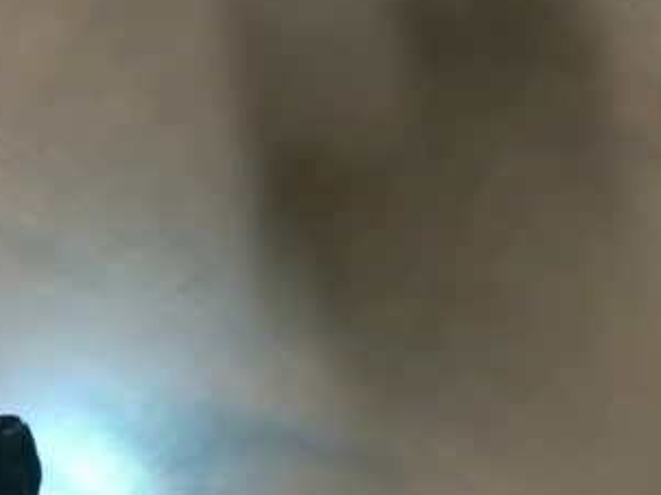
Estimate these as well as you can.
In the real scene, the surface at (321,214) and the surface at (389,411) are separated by 8.5 centimeters, point to point.
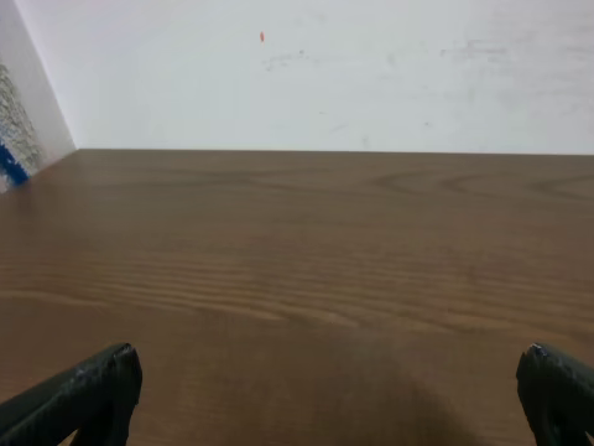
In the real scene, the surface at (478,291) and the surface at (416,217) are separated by 12.7 centimeters, point to point.
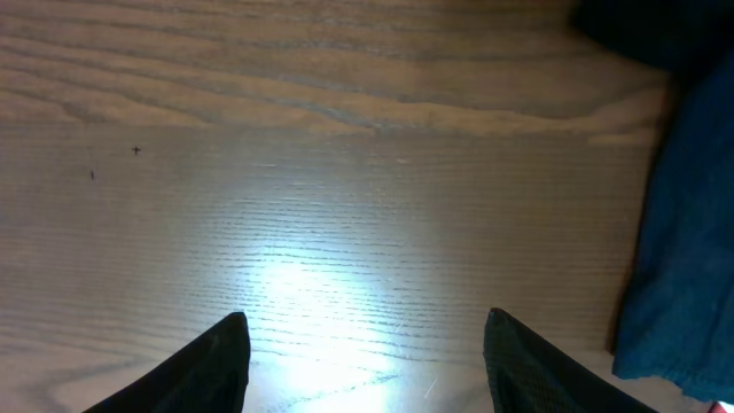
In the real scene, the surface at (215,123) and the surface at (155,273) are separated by 12.1 centimeters, point to point.
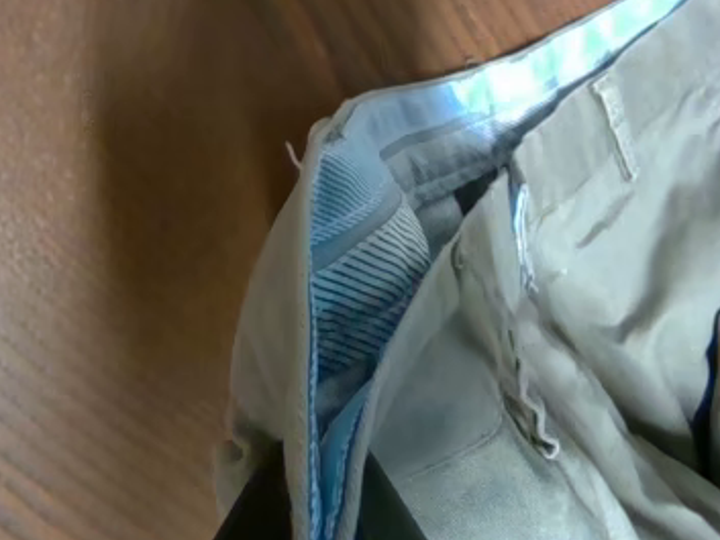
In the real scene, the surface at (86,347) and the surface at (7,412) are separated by 3.0 centimeters, point to point.
